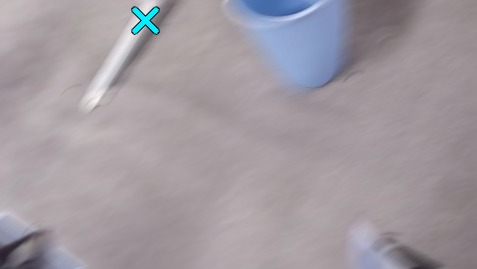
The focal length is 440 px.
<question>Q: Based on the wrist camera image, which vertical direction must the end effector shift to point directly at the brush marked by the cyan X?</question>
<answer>up</answer>
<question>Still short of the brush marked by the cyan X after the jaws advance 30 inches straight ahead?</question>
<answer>Nope.</answer>
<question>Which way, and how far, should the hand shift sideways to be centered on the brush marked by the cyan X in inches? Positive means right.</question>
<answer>-2.5</answer>
